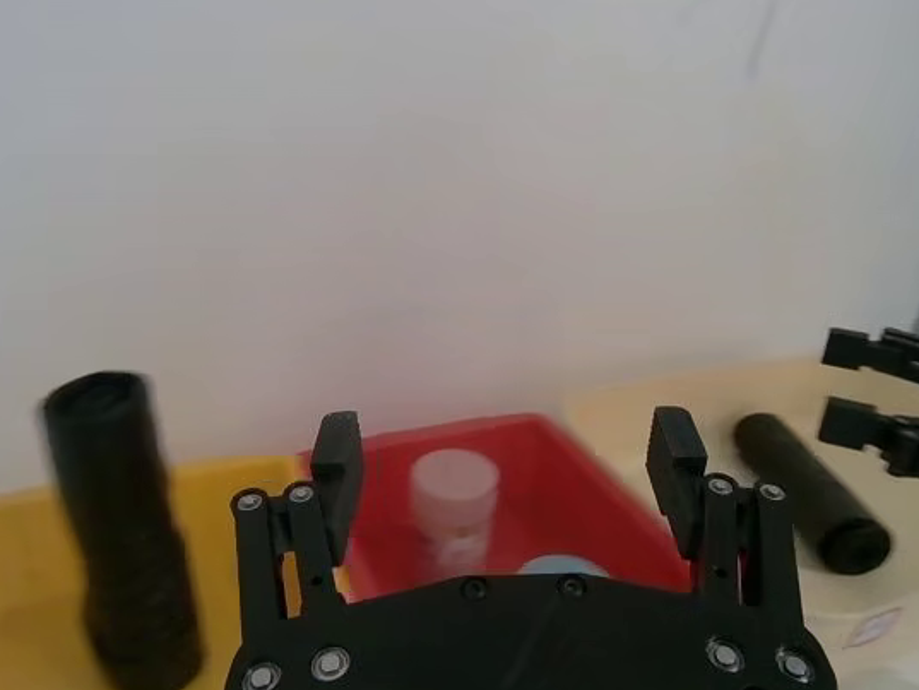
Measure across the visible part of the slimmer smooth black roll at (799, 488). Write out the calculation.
Real span ≈ 17.6 cm
Opposite edges: (736, 424), (875, 567)
Apparent span = √((875 − 736)² + (567 − 424)²) = 199 px
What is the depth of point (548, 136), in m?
0.472
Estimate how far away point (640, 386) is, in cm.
62.4
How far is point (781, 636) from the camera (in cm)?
11.4
